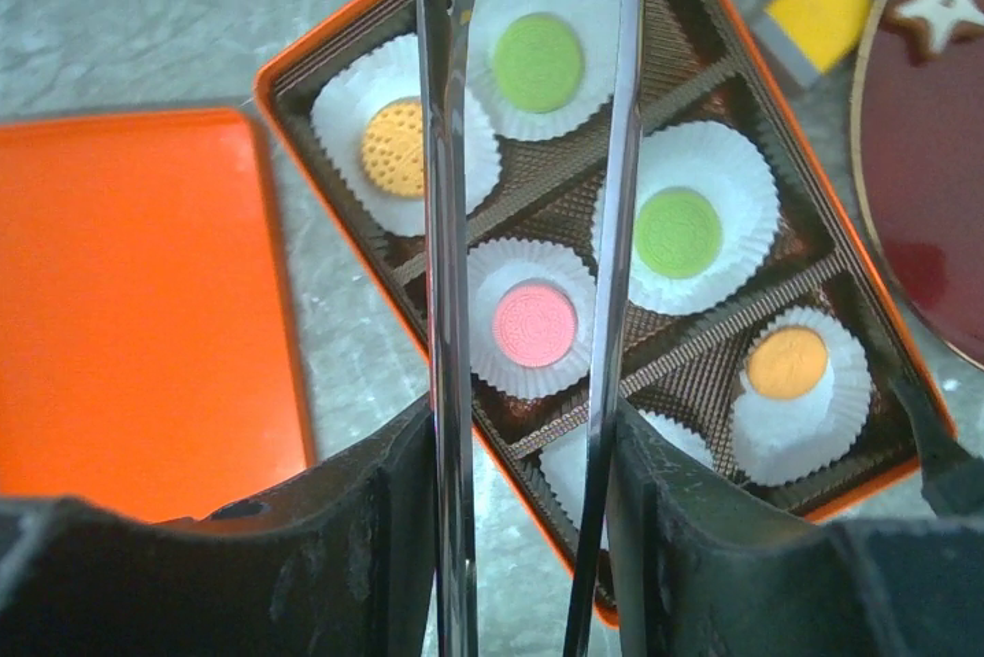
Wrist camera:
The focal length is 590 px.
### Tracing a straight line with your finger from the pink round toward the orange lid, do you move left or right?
Left

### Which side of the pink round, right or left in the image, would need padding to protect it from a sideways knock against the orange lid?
Left

